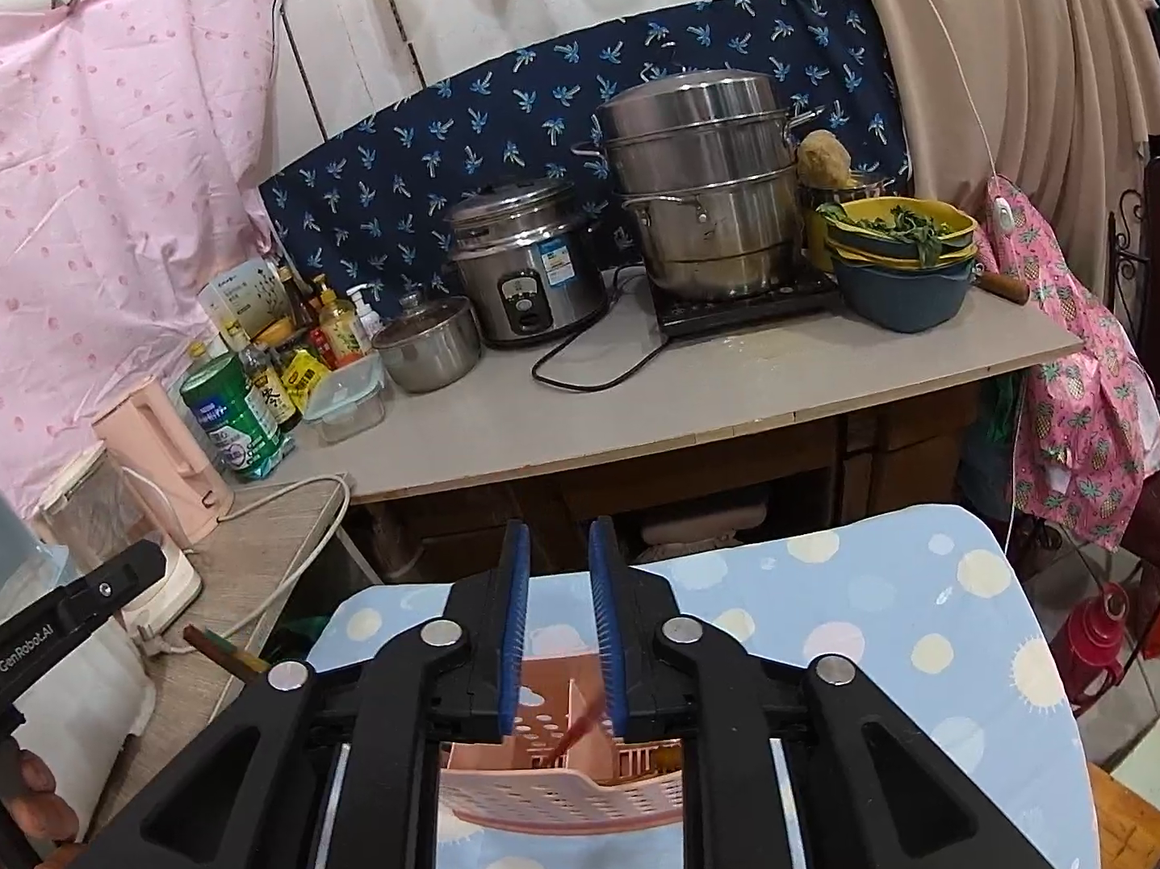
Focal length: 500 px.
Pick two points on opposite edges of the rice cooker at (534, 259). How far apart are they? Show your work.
Real size ~ 22.6 cm
Edge pixels: (462, 284), (590, 241)
Size in the image = sqrt((590 - 462)**2 + (284 - 241)**2) = 135 px
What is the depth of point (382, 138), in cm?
91.1
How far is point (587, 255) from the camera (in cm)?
81.8
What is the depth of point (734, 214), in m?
0.601
